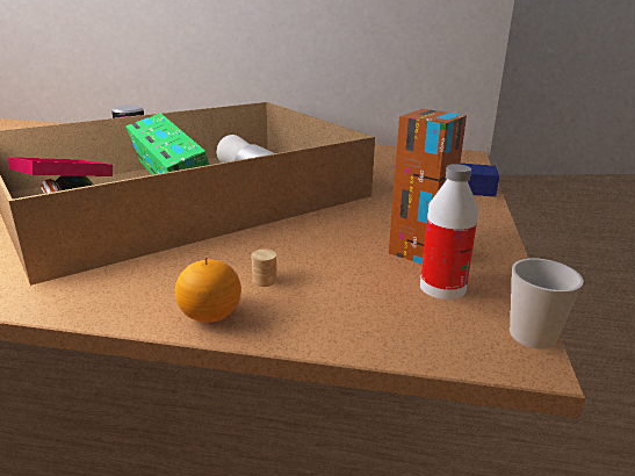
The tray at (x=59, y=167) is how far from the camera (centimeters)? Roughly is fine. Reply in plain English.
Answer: I'd say 79 cm.
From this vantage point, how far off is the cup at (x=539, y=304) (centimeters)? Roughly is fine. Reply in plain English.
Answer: Around 54 cm.
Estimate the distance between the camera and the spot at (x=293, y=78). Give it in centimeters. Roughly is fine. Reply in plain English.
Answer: That's 133 cm.
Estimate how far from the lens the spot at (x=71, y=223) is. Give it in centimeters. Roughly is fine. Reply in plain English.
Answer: 69 cm or so.
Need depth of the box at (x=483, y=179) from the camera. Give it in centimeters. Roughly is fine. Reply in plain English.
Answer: About 100 cm.
